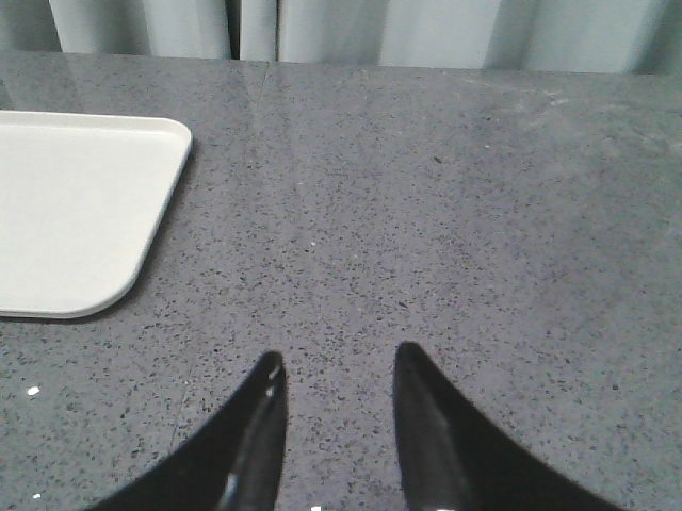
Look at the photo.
What depth would a depth sensor at the camera report for point (148, 250)? I need it in m. Reply in plain English. -> Approximately 0.355 m.
Which is at a greater distance from the camera, point (330, 91) or point (362, 193)? Reply in plain English. -> I'd go with point (330, 91).
Nearer to camera: point (215, 340), or point (532, 256)? Reply in plain English. -> Should be point (215, 340).
Using depth, how far is point (532, 256) from point (148, 250)? I need it in m. Reply in plain English. -> Around 0.262 m.
Is the camera closer to point (522, 85) than to point (434, 350)? -> No.
Find the real distance, not the image one, between point (330, 91) and point (434, 350). I need it in m. Reply in plain English. -> Just about 0.328 m.
Can you estimate how far point (215, 340) is from point (362, 193)? I need it in m. Reply in plain English. -> They're about 0.171 m apart.
